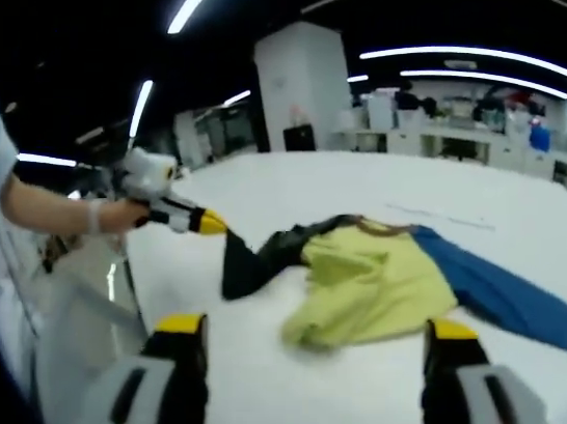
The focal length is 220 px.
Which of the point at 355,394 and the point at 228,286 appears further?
the point at 228,286

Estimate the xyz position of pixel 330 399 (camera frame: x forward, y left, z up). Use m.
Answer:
(0.156, -0.040, -0.191)

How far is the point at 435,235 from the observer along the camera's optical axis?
341 mm

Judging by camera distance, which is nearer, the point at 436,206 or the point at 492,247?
the point at 492,247

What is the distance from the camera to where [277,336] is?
25.0 cm

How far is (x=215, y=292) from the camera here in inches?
13.90

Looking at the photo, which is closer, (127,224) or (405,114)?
(127,224)

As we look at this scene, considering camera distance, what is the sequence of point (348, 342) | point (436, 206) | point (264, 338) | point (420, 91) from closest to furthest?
point (348, 342), point (264, 338), point (436, 206), point (420, 91)

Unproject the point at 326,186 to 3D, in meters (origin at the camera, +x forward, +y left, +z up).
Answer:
(0.733, -0.146, 0.089)

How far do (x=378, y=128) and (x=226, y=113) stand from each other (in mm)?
4281

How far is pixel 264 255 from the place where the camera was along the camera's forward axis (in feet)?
1.20

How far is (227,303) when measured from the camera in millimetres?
323

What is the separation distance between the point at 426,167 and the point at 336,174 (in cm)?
38.8

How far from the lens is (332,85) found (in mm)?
2715

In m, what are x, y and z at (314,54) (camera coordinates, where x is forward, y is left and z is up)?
(2.382, -0.340, 2.155)

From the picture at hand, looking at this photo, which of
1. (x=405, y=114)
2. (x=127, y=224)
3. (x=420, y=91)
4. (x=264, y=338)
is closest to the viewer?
(x=264, y=338)

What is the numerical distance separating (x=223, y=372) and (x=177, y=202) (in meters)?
0.27

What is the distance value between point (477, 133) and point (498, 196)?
196.9 cm

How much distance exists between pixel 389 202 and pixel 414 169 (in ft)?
1.16

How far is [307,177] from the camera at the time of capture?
875 mm

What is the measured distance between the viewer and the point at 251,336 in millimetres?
257

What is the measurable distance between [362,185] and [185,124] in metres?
5.58

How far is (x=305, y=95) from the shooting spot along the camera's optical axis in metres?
2.55
